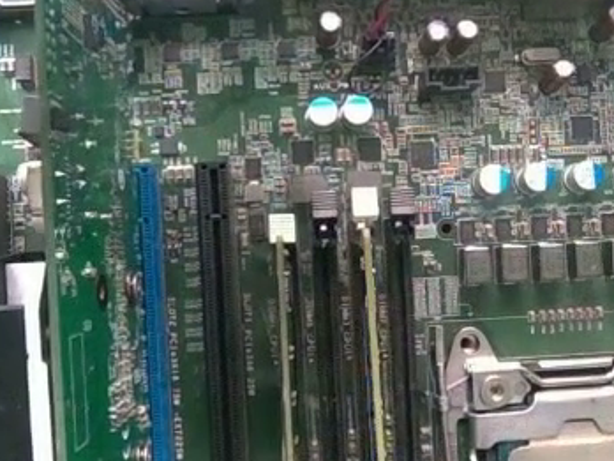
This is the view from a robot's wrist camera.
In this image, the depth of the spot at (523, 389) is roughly 19.0 centimetres.
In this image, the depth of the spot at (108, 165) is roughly 15.7 centimetres.
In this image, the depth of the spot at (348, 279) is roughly 19.0 centimetres.
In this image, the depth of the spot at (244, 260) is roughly 19.4 centimetres.
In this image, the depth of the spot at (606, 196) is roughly 19.5 centimetres.
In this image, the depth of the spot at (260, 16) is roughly 19.7 centimetres.
